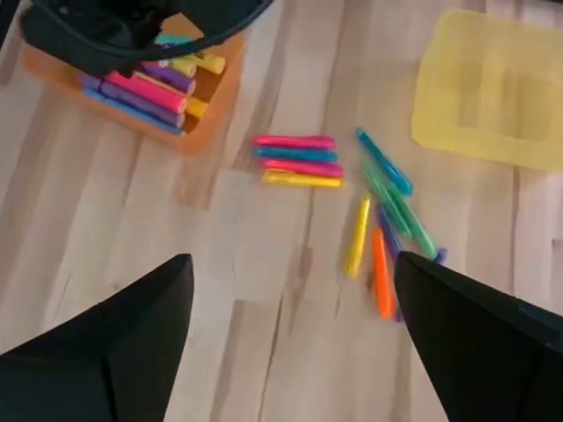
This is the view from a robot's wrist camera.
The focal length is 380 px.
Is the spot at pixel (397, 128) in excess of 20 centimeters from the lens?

Yes

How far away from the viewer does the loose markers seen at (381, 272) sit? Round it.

I'd estimate 38 centimeters.

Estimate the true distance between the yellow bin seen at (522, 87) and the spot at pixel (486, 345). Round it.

My estimate is 46 centimeters.

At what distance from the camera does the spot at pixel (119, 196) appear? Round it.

That's 39 centimeters.

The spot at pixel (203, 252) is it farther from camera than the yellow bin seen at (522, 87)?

No

